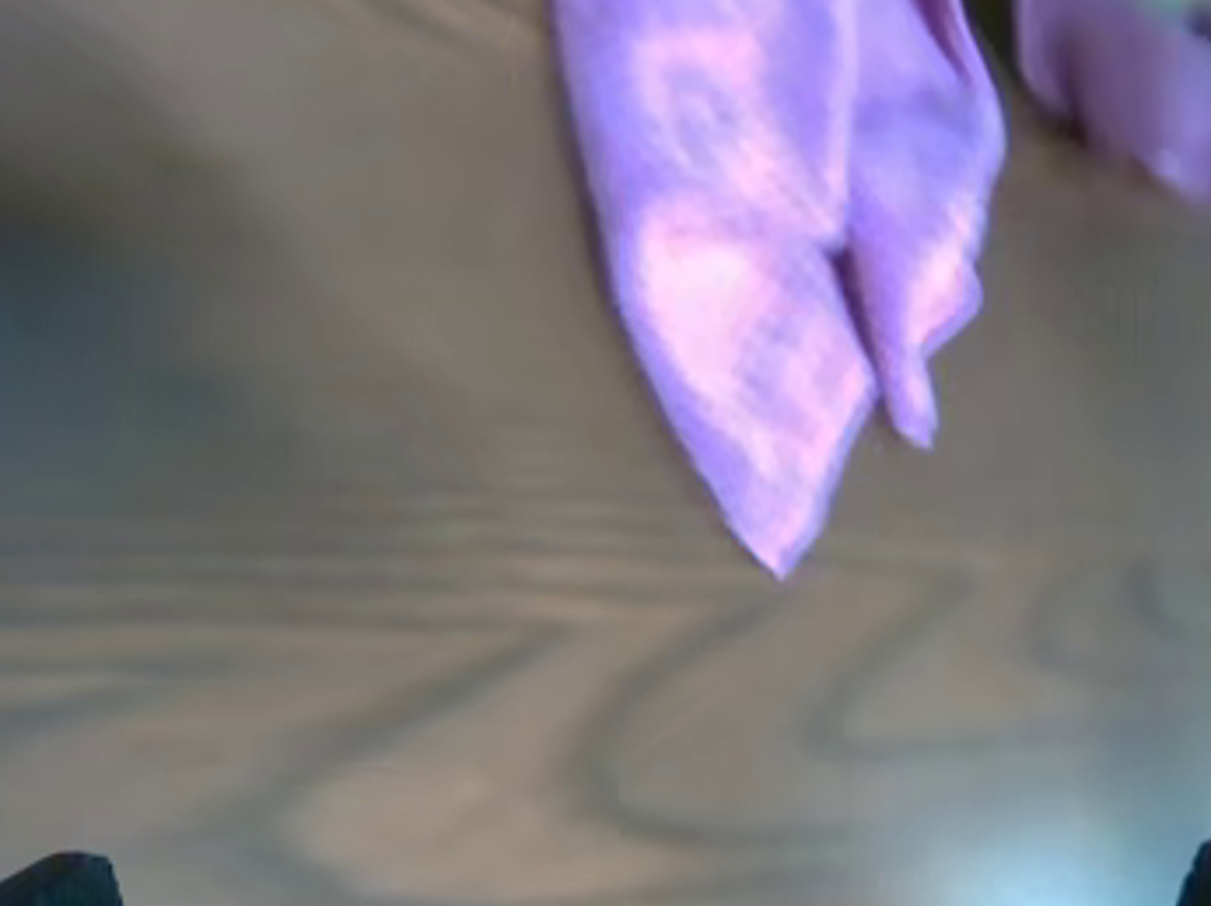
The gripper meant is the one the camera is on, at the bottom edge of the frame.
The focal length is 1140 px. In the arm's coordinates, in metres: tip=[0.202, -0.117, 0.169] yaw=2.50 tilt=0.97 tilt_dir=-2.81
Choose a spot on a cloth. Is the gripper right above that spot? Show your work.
Cloth: pixel (785, 110)
Spot straight below the gripper: (55, 861)
Error right in the picture ≈ 0.193 m
Error up in the picture ≈ 0.251 m
Picture right, in the arm's axes = (cos(yaw), sin(yaw)) = (cos(2.50), sin(2.50)) = (-0.801, 0.598)
Picture up, in the arm's axes = (-sin(yaw), cos(yaw)) = (-0.598, -0.801)
Move = error right · picture right + error up · picture up = 0.193 · (-0.801, 0.598) + 0.251 · (-0.598, -0.801) = (-0.305, -0.086) m
New position = tip + move = (0.202, -0.117) + (-0.305, -0.086) = (-0.103, -0.203) m
Distance to move = √((-0.305)² + (-0.086)²) = 0.317 m
Lined up (within 0.02 m)? 0.317 ≥ 0.02, so no
